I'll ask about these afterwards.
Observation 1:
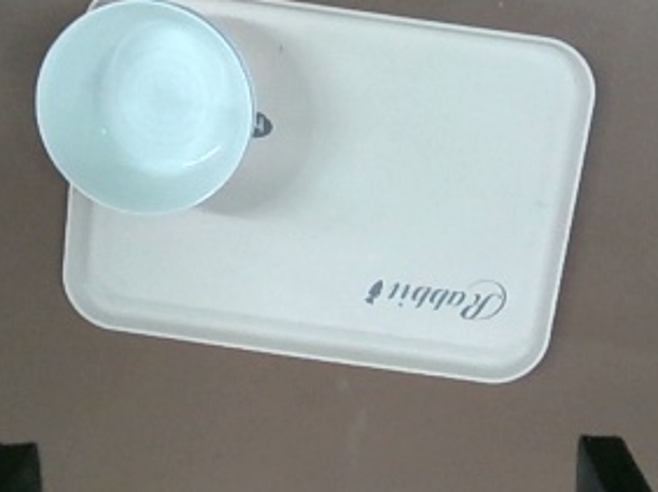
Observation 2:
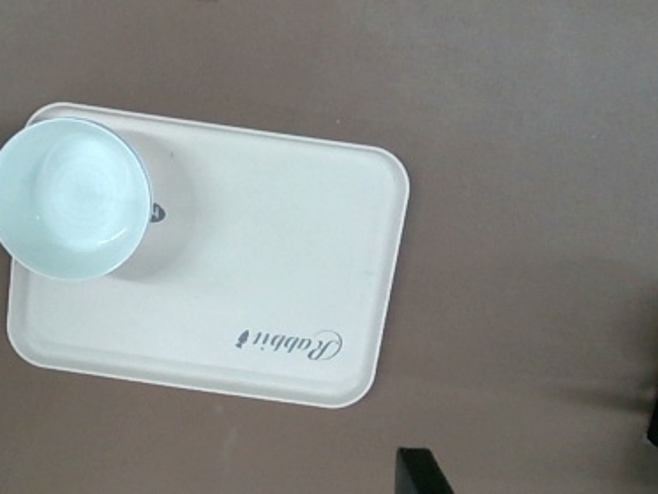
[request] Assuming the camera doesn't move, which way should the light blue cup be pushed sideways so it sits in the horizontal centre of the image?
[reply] Right.
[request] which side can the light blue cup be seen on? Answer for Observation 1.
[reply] Left.
